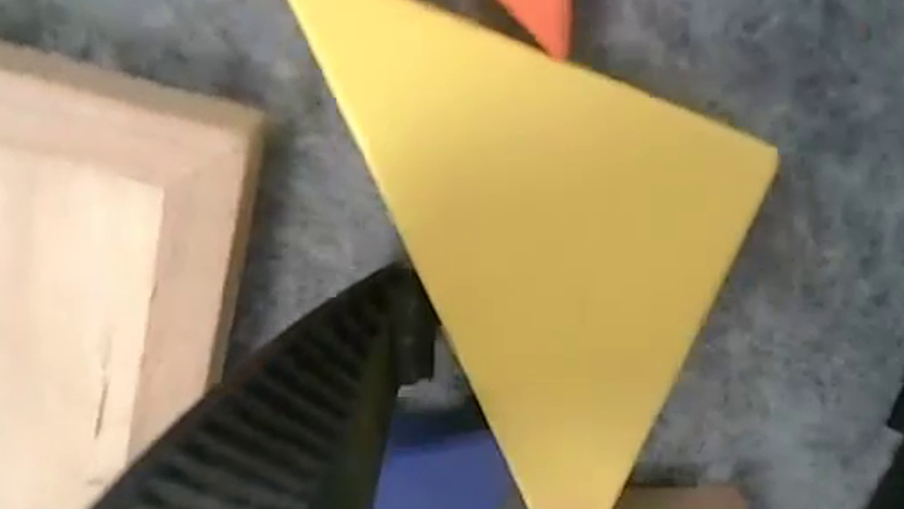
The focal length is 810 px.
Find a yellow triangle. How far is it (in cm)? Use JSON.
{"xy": [572, 212], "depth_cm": 10.5}
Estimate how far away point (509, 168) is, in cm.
10.3
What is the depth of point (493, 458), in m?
0.125
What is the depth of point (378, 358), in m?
0.104
